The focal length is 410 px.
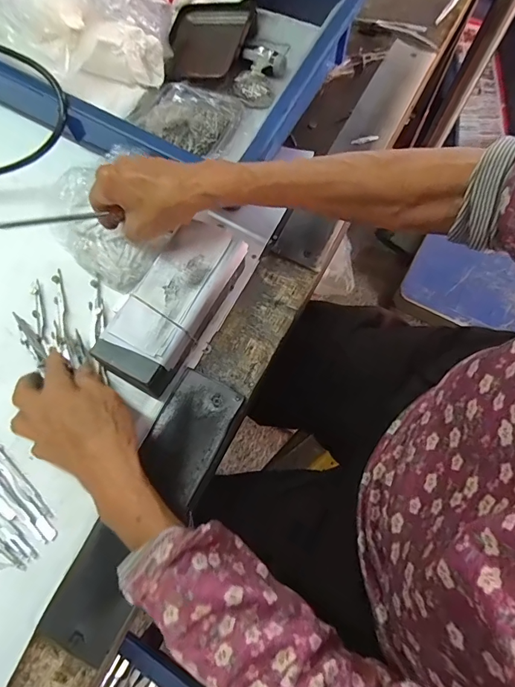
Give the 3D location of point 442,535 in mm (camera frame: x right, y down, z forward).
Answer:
(116, 121, 270)

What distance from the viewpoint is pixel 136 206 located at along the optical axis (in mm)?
311

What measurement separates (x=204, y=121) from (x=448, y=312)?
2.599 ft

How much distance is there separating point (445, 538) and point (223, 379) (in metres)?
0.197

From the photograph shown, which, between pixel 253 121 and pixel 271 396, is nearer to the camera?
pixel 253 121

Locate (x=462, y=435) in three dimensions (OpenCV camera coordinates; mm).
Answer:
(143, 64, 299)

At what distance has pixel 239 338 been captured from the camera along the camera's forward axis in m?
0.376

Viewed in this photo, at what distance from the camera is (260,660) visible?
8.80 inches

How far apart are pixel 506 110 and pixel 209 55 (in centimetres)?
128.5

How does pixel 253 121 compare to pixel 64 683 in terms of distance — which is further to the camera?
pixel 253 121

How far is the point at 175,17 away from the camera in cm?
49.6

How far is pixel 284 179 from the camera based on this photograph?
11.92 inches

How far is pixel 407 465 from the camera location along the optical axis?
33.1cm

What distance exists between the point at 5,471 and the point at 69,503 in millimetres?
61

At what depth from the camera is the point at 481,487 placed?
0.272m

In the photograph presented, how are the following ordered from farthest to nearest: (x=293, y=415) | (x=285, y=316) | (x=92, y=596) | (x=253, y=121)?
(x=293, y=415) > (x=253, y=121) > (x=285, y=316) > (x=92, y=596)

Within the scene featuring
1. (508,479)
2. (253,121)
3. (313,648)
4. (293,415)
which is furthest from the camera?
(293,415)

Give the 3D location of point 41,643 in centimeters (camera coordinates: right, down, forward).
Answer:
(-15.4, 21.3, 28.8)

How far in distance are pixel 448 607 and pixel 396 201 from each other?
10.27 inches

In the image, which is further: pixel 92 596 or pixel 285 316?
pixel 285 316

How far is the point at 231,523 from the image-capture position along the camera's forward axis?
46.3 cm

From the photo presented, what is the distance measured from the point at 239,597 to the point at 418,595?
113mm

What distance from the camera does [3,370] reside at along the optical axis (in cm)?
35.9
